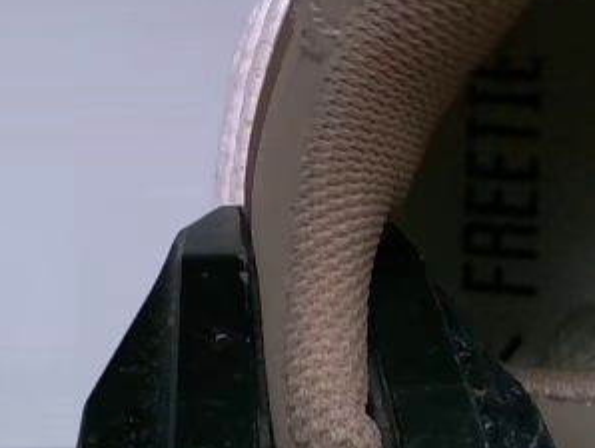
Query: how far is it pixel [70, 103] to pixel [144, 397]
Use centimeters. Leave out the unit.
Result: 73.9
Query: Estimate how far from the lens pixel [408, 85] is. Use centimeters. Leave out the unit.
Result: 6.2
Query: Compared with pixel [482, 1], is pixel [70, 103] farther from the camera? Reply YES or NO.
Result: YES.
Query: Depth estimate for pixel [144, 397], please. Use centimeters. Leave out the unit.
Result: 6.1
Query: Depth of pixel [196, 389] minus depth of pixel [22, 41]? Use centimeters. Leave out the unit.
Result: -68.4
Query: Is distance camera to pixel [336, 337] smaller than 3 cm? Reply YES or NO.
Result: NO.
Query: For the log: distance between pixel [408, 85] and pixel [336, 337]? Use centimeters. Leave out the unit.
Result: 2.1
